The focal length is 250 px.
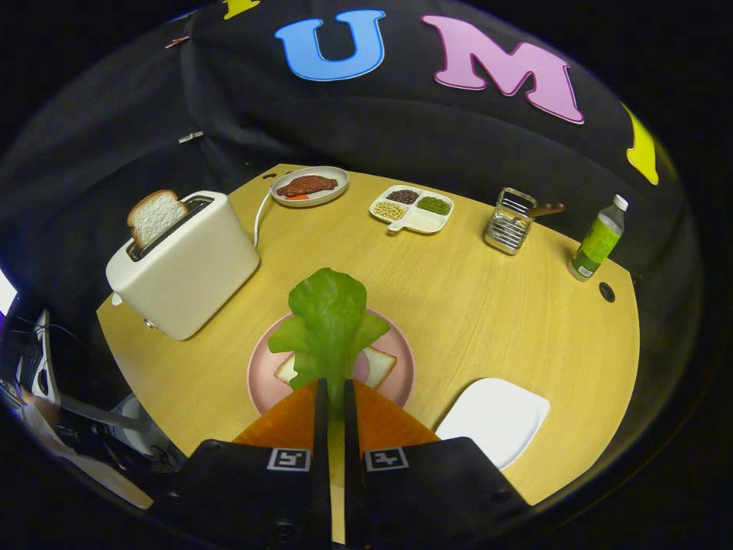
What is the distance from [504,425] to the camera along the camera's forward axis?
0.717 feet

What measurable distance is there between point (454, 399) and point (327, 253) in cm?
33.7

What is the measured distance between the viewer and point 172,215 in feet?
0.868

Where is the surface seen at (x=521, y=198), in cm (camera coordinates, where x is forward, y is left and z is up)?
(42.3, -32.2, 18.0)

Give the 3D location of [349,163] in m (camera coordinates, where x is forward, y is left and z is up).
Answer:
(0.691, 0.044, 0.390)

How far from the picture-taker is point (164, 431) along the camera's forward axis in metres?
0.201

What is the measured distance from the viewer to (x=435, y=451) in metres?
0.062

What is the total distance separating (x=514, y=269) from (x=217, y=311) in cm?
52.2

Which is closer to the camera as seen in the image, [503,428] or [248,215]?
[503,428]

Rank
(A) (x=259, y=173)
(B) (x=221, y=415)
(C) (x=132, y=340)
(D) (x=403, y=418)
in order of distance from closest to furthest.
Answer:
(D) (x=403, y=418)
(B) (x=221, y=415)
(C) (x=132, y=340)
(A) (x=259, y=173)

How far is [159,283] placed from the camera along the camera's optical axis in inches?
9.35

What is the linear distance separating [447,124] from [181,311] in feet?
2.242

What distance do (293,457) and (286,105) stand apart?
2.879 feet

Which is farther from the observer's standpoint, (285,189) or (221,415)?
(285,189)

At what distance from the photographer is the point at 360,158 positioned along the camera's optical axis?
66.0 cm

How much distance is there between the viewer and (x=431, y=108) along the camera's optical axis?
0.449m

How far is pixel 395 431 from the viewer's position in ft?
0.276
